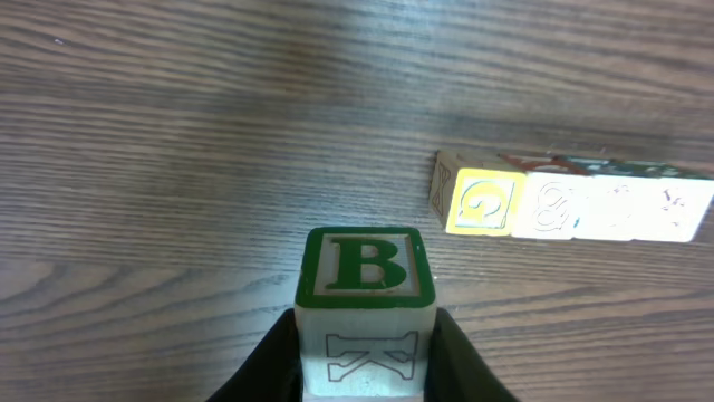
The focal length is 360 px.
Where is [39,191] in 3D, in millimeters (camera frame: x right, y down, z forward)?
(-148, -5, 166)

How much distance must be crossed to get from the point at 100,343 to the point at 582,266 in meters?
0.276

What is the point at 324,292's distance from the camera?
0.082 meters

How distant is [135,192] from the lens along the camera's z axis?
0.170 metres

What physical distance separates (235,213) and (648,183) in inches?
7.37

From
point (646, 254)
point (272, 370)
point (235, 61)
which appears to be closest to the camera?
point (272, 370)

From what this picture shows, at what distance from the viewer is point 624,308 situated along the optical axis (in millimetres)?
221

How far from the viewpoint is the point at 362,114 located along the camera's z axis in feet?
0.540

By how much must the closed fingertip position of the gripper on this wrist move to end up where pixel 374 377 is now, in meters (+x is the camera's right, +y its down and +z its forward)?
(0.005, 0.008, -0.010)

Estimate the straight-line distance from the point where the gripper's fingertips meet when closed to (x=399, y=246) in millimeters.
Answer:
25

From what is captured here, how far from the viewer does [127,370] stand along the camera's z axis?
0.209m

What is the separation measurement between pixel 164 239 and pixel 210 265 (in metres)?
0.026

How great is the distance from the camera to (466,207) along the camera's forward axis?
152 millimetres

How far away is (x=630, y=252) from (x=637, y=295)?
3.3 centimetres

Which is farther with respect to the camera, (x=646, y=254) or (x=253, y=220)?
(x=646, y=254)

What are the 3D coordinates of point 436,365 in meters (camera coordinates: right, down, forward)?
(0.016, 0.034, 0.076)

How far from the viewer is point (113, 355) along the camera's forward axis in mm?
204

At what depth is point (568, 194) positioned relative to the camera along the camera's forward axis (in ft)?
0.504

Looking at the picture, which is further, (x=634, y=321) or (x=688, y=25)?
(x=634, y=321)

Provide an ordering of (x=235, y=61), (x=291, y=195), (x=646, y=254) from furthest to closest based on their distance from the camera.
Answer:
1. (x=646, y=254)
2. (x=291, y=195)
3. (x=235, y=61)

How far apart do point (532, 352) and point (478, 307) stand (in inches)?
2.18

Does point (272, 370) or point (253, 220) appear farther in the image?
point (253, 220)

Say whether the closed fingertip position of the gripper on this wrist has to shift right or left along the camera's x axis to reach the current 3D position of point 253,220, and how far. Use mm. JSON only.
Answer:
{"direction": "left", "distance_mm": 51}

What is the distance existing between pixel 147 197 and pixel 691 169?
275mm

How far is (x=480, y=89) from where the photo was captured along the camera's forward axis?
164 mm

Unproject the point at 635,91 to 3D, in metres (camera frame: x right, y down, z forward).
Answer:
(0.131, -0.052, 0.170)

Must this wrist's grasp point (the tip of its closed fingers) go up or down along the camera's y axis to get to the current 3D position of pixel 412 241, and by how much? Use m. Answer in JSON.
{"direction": "up", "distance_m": 0.023}
